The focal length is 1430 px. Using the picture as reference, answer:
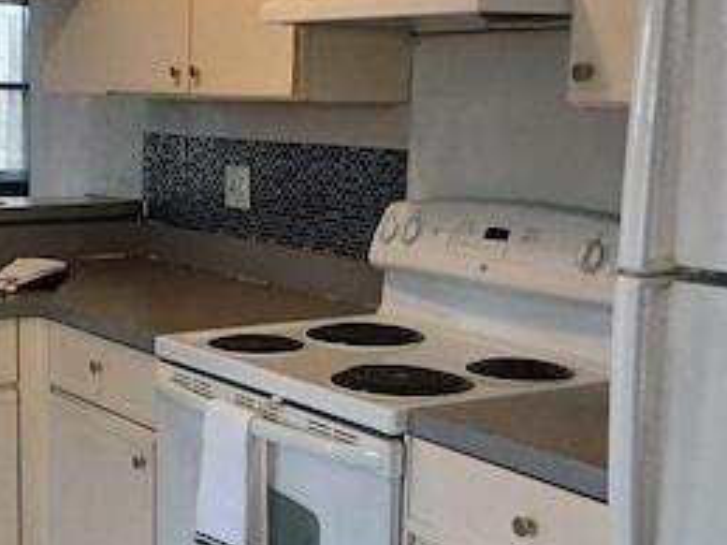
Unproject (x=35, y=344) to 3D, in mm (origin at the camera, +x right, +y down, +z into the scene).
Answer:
(-730, 159, 3122)

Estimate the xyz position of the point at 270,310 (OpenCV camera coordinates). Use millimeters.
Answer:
(-196, 80, 3020)

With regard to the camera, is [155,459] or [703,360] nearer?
[703,360]

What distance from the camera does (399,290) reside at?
9.38ft

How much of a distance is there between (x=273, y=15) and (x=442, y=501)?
101 centimetres

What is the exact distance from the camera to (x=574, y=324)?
2513mm

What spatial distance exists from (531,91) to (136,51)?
108cm

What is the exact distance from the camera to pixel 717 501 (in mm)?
1423

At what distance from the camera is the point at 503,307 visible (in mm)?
2646

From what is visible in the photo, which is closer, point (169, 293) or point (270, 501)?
point (270, 501)

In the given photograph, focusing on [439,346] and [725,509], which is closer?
[725,509]

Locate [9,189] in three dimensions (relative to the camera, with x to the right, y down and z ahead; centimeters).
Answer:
(-151, -36, 599)

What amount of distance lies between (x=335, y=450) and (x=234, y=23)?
3.76ft

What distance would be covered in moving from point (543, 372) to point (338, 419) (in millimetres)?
413

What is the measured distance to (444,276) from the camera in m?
2.73

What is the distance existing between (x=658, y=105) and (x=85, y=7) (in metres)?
2.38

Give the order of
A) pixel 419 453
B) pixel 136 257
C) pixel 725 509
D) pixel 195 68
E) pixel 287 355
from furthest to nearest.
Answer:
pixel 136 257
pixel 195 68
pixel 287 355
pixel 419 453
pixel 725 509

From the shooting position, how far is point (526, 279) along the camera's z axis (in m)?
2.56

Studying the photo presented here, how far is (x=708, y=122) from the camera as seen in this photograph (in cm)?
141

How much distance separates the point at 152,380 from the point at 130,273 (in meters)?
0.85

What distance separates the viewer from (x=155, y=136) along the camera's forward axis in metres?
3.75

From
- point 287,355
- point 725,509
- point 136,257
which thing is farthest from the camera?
point 136,257

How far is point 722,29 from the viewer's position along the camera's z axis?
54.6 inches
